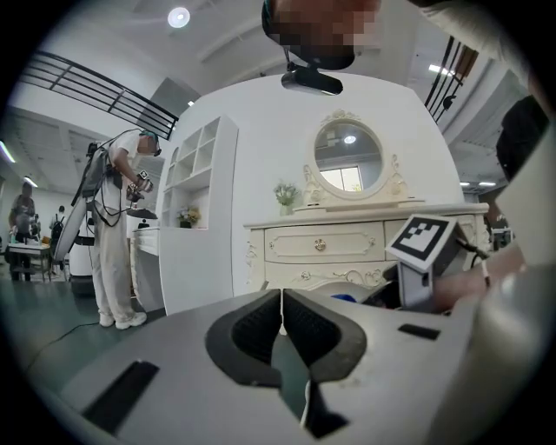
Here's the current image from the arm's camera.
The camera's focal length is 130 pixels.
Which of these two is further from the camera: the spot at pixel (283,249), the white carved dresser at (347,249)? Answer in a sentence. It would be the spot at pixel (283,249).
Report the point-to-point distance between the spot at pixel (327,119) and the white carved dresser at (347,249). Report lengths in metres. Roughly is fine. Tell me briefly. Straight line: 0.97 meters.
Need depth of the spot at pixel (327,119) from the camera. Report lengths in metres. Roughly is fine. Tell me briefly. Approximately 0.80 meters.
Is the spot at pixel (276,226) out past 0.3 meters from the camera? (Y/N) Y
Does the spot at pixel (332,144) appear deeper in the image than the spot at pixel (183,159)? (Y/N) N
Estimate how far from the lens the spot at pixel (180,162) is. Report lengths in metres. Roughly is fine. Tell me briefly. Close to 1.26 meters.
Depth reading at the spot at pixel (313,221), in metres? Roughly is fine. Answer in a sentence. It's roughly 0.39 meters from the lens.
